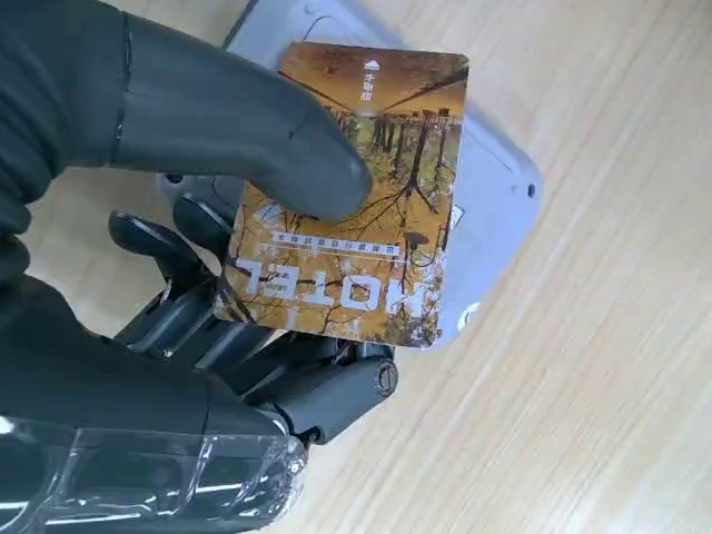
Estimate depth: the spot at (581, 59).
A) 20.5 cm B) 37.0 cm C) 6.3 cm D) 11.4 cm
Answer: A
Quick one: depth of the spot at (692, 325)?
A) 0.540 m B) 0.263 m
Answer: B
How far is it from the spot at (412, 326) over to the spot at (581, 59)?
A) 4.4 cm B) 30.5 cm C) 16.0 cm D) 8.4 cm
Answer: C
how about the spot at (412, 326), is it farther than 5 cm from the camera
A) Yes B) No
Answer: A
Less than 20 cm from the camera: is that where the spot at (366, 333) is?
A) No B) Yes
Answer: B
